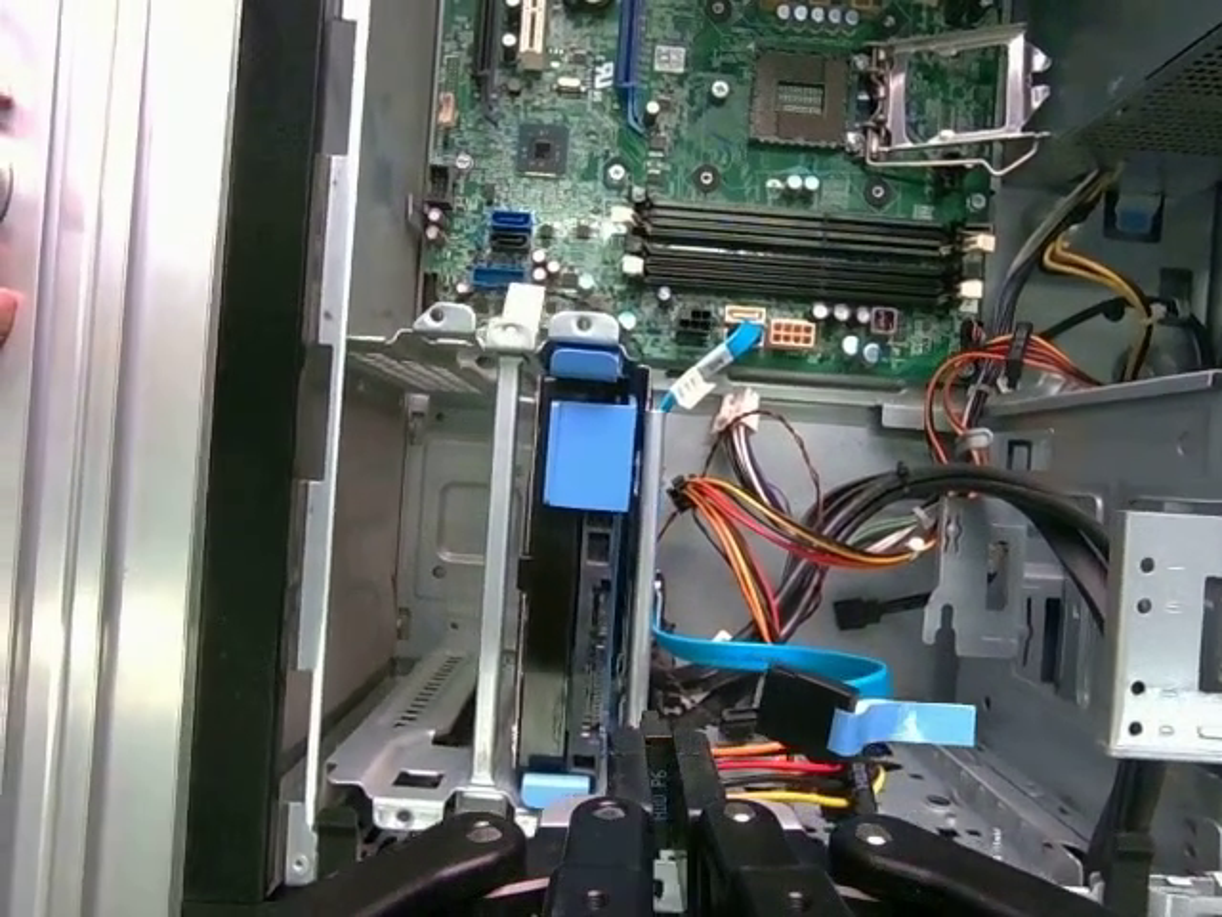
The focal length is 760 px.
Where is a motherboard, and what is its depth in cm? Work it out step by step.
Location: (646, 157)
Edge pixels: (428, 190), (988, 190)
Span in pixels = 988 − 428 = 560 px
Actual span ≈ 24.0 cm
Depth = focal length × actual span ÷ span in pixels = 760 × 24.0 ÷ 560 = 32.6 cm
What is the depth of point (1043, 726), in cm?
26.6
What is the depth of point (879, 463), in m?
0.338
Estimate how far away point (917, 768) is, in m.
0.276
